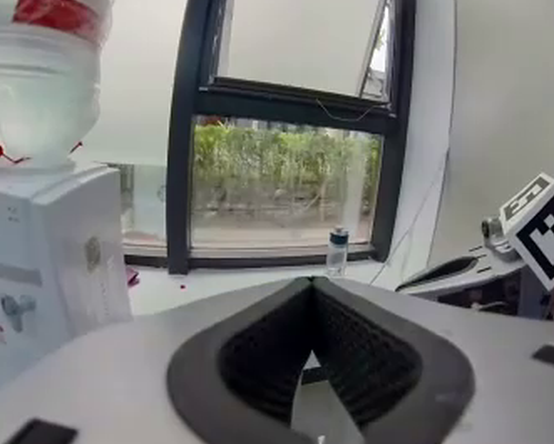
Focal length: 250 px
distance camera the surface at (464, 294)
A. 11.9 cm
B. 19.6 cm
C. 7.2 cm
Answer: B. 19.6 cm
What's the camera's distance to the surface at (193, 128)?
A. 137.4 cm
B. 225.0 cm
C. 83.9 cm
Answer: C. 83.9 cm
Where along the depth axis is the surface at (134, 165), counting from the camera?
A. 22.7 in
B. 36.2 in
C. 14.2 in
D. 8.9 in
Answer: B. 36.2 in
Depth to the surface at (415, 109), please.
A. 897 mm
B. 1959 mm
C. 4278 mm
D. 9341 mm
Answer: A. 897 mm
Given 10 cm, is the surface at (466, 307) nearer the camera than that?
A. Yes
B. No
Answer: B. No
